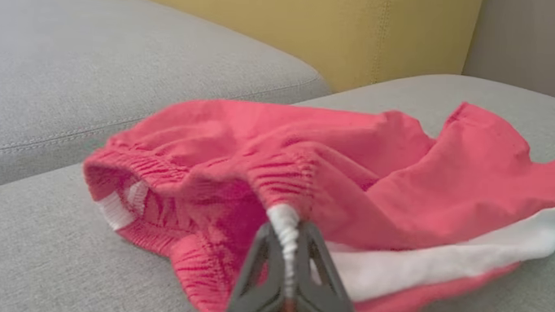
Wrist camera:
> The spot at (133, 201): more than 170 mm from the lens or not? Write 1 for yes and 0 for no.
1
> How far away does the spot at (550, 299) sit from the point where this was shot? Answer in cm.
About 18.9 cm from the camera.
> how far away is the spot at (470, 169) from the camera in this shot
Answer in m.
It's 0.273 m away.
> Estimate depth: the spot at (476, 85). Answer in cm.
About 53.2 cm from the camera.
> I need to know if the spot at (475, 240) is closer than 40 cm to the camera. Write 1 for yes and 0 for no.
1
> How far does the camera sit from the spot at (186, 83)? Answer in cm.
The depth is 56.2 cm.
